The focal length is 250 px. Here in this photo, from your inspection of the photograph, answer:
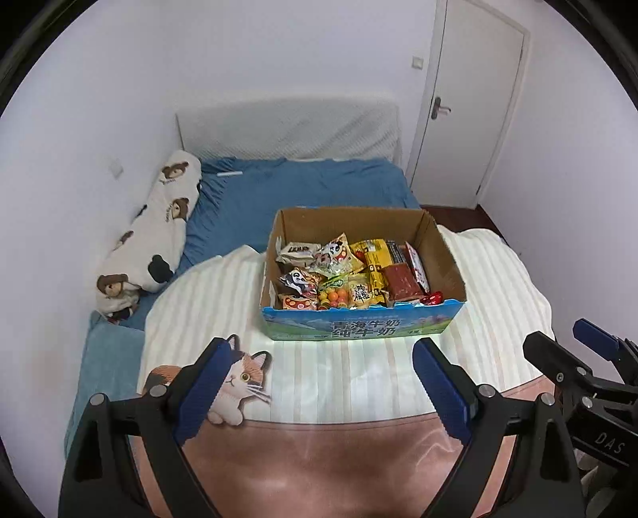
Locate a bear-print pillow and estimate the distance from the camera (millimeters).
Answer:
(155, 239), 813 millimeters

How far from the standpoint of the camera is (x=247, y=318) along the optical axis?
0.393 metres

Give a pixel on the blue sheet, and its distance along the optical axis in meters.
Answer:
(311,183), 1.122 meters

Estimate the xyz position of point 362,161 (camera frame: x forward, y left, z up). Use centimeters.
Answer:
(124.8, -23.2, 62.3)

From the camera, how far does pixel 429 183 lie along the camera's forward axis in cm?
158.1

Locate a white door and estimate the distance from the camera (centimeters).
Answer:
[467,100], 103.1 centimeters

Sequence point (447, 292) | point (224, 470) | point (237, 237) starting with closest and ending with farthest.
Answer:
point (224, 470) → point (447, 292) → point (237, 237)

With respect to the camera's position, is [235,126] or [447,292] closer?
[447,292]

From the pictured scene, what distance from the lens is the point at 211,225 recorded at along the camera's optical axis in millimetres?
1009

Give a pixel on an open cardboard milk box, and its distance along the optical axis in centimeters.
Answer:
[359,325], 34.3 centimeters

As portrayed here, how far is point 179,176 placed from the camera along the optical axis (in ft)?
3.550

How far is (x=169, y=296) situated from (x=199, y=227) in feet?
2.187

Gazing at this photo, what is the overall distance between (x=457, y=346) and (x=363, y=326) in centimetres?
17.9

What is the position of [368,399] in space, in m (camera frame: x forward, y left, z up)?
(0.317, -0.069, -0.183)

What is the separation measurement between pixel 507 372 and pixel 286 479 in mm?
404

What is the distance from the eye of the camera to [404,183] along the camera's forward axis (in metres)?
1.097

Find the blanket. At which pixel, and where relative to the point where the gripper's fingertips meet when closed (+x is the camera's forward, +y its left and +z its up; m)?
[359, 379], offset (0.206, -0.057, -0.122)

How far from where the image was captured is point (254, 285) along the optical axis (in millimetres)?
432

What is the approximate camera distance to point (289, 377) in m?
0.336

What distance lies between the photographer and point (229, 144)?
130.7 cm

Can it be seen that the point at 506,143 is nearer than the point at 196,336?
No

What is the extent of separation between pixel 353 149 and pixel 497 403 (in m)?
1.443
